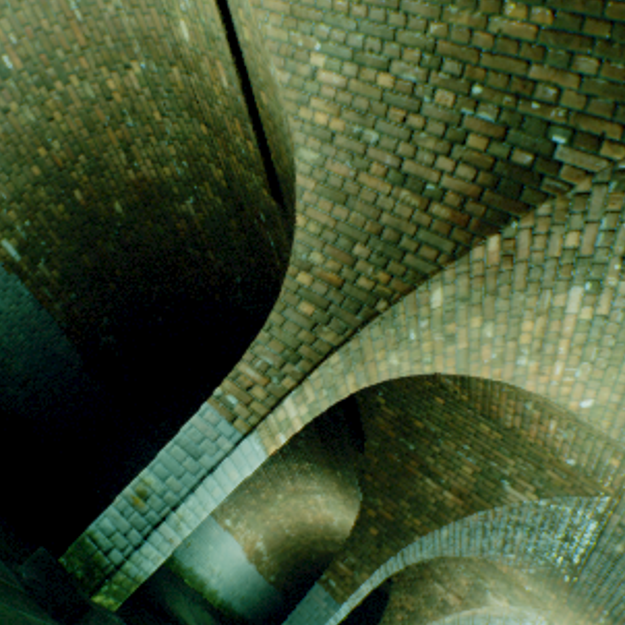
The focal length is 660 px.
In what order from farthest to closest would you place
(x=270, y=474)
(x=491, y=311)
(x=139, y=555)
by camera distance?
(x=270, y=474)
(x=491, y=311)
(x=139, y=555)

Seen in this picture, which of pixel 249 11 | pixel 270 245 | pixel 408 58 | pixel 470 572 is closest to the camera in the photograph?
pixel 408 58

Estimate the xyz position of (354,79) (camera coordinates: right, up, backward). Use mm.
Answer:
(247, 1606, -5069)

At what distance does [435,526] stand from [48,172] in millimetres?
6640

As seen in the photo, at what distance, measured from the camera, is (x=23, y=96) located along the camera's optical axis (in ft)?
23.8

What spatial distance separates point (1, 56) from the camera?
6897mm

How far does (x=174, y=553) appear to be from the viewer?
14.7 meters

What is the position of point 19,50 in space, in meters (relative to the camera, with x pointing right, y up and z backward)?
(-3.09, 2.70, -6.93)

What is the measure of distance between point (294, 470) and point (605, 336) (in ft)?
35.9

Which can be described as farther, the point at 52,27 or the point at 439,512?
the point at 439,512

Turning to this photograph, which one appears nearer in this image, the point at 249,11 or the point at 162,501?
the point at 162,501

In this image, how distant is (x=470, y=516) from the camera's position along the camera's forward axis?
28.0ft

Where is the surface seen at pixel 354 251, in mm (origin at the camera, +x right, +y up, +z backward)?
(272, 416, -5117)

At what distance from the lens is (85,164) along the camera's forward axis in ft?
26.6

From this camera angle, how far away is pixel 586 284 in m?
4.96

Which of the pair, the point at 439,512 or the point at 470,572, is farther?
the point at 470,572

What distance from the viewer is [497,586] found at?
38.9 feet

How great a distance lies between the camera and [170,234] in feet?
30.2

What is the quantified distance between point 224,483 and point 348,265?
1867 mm

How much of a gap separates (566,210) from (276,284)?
5127mm

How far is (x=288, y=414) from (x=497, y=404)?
3.38 metres

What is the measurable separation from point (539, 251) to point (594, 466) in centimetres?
337

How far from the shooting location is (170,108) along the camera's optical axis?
755 centimetres
